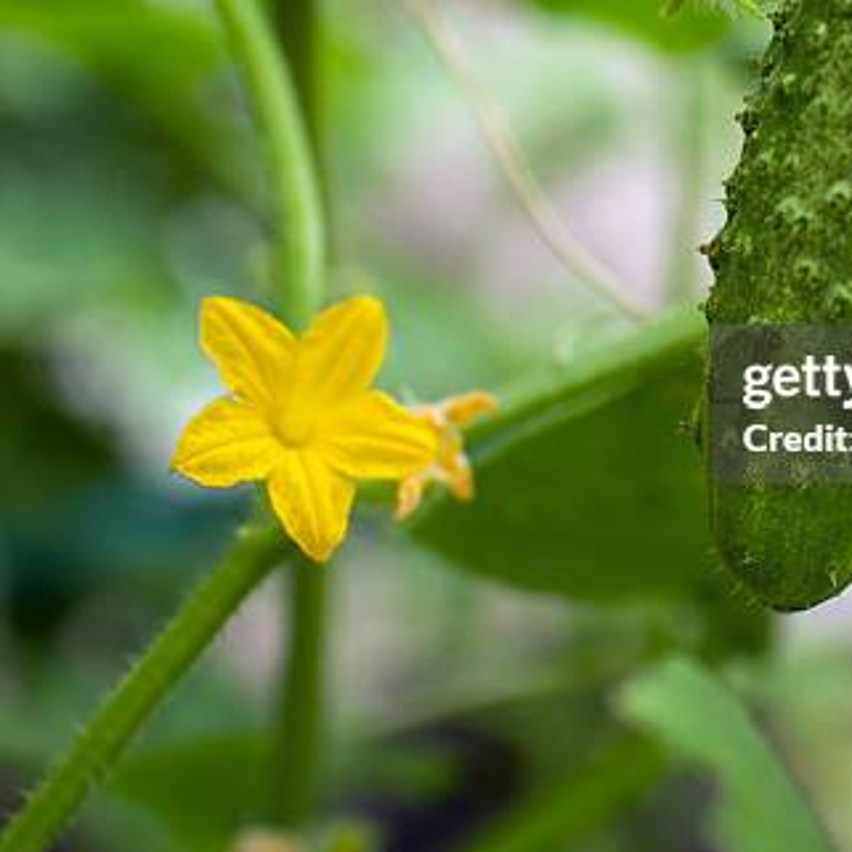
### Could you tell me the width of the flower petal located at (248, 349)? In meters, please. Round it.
about 0.01 m

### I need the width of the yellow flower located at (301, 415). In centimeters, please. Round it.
about 3 cm

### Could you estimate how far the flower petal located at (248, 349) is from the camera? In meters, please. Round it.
about 0.41 m

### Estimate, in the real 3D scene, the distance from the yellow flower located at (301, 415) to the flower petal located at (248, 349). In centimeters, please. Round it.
about 1 cm

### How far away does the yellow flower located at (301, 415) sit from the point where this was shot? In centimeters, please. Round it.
about 41 cm

